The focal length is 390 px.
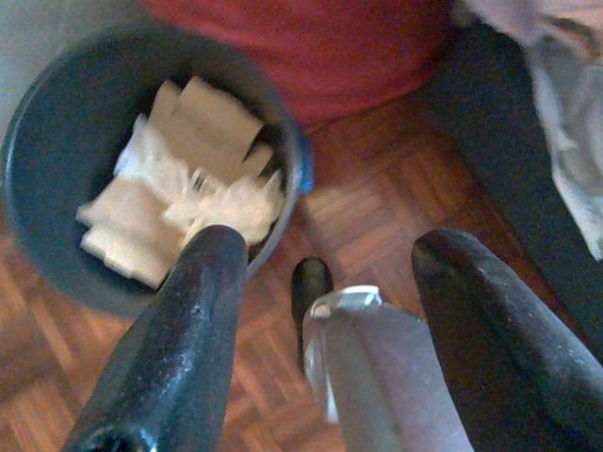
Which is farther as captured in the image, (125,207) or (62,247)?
(125,207)

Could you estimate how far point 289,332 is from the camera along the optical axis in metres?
0.634

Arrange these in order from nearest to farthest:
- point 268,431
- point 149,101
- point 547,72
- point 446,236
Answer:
point 446,236 < point 547,72 < point 149,101 < point 268,431

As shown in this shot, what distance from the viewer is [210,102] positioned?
465mm

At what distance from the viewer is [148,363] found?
56 millimetres

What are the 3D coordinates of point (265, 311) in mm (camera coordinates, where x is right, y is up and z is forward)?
(-60, -143, 636)

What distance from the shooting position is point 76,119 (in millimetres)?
426

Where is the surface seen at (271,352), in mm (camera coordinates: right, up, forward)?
(-48, -212, 633)

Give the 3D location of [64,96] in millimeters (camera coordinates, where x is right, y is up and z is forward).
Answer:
(-250, 137, 400)

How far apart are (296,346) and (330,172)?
29.7cm

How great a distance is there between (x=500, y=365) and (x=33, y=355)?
0.788 metres

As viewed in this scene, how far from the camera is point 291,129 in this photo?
1.378ft

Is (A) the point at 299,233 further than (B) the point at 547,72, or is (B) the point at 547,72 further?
(A) the point at 299,233

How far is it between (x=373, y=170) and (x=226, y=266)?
0.591 m

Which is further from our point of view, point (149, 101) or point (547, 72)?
point (149, 101)

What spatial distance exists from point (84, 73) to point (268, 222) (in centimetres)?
25.1

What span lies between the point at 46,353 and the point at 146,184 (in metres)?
0.378

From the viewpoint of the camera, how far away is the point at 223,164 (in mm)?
502

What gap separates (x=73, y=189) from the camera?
1.464ft

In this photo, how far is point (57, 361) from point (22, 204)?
1.291ft

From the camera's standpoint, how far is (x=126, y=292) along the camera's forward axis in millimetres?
434

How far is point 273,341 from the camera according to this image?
634 mm

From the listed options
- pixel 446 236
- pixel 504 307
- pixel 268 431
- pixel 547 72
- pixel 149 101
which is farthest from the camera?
pixel 268 431
